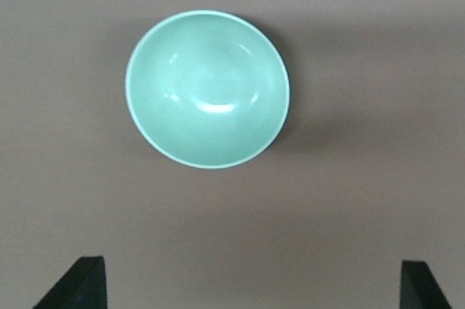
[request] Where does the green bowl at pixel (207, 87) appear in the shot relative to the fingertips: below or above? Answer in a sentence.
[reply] In the shot, the green bowl at pixel (207, 87) is above the fingertips.
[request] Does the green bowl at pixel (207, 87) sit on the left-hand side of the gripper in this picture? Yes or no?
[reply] Yes.
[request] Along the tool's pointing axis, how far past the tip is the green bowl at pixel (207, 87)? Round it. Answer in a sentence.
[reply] The green bowl at pixel (207, 87) lies ahead of the gripper tips, along the gripper axis, by 12 inches.
